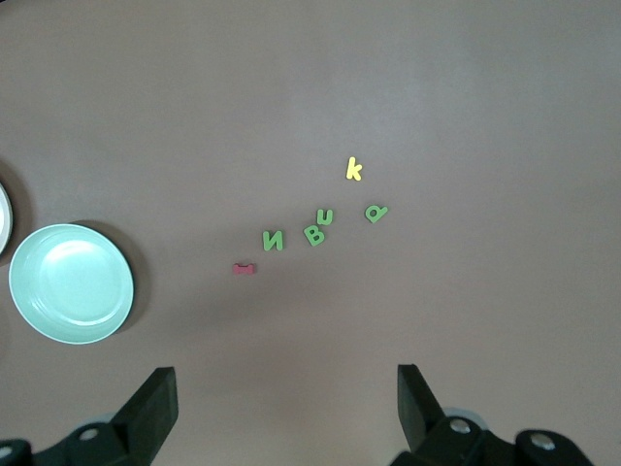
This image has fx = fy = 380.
greater camera distance (the point at (196, 65), the point at (238, 375)) ... point at (238, 375)
camera depth of the point at (550, 291) (cm) ... 60.8
the point at (78, 412) z distance from camera (cm) ... 66.1
range to the point at (190, 363) (cm) ... 64.0
depth of the point at (377, 322) (cm) ... 62.2
the point at (550, 128) depth estimate (cm) ... 56.4
